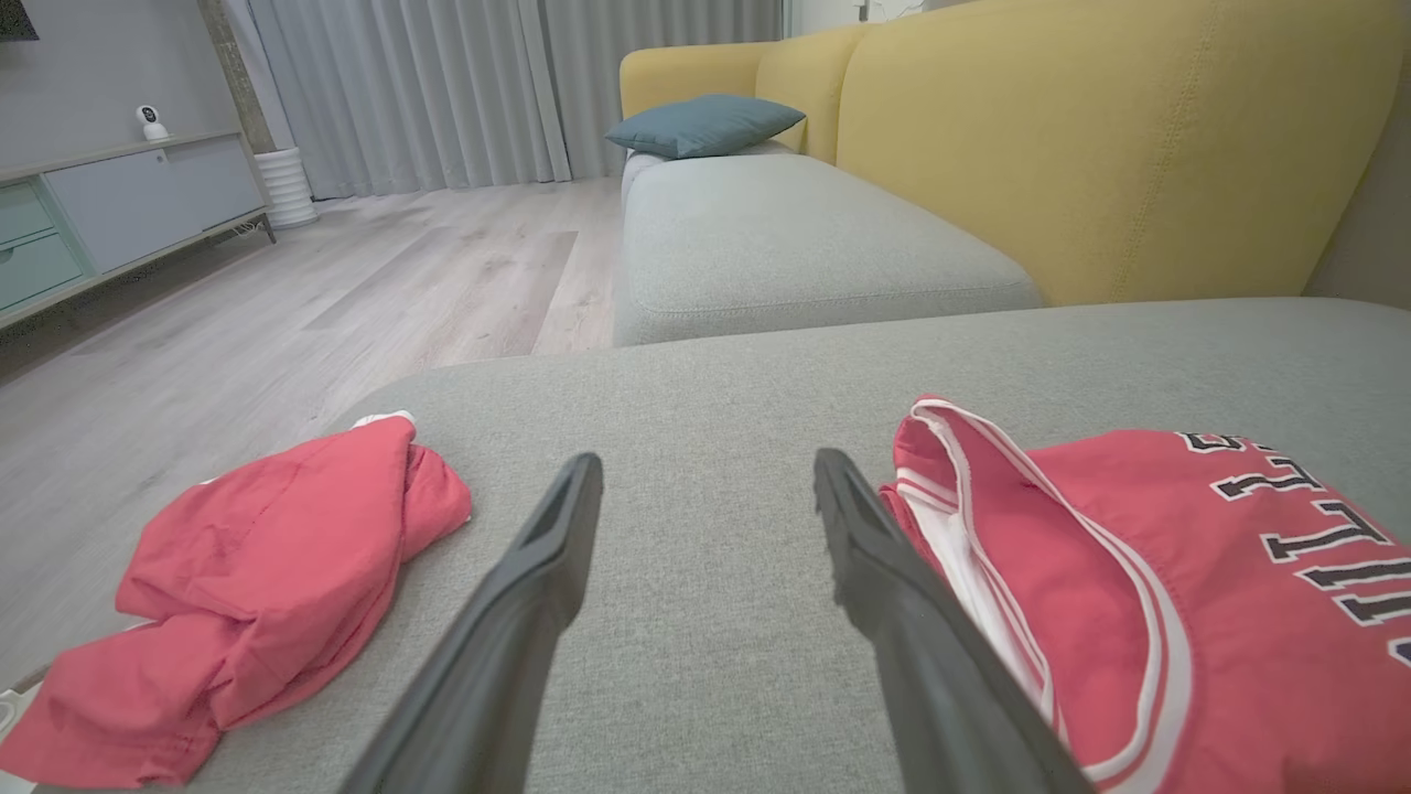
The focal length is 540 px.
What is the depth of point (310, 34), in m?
2.968
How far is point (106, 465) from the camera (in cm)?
101.7
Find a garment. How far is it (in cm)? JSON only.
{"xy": [277, 547], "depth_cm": 24.3}
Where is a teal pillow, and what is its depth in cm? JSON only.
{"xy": [712, 125], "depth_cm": 160.0}
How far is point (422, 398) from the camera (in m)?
0.438
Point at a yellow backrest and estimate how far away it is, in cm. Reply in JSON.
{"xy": [1133, 136], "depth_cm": 58.7}
